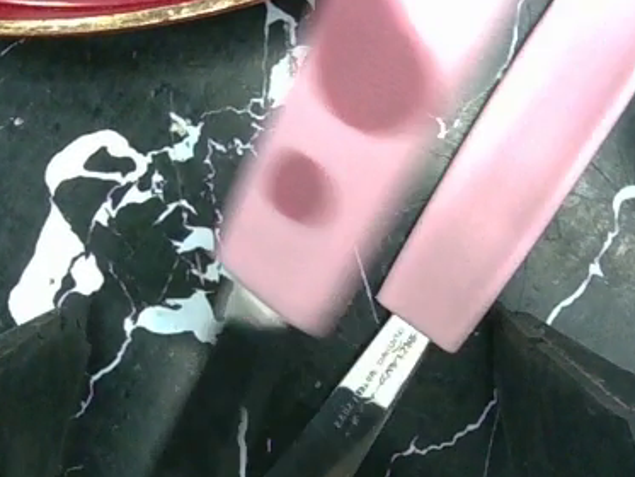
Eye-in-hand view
more distant: point (440, 261) or point (85, 171): point (85, 171)
point (36, 423) depth from viewpoint: 126 mm
3D distance between point (228, 196) and point (36, 423): 58 mm
viewer distance to point (150, 406): 160 mm
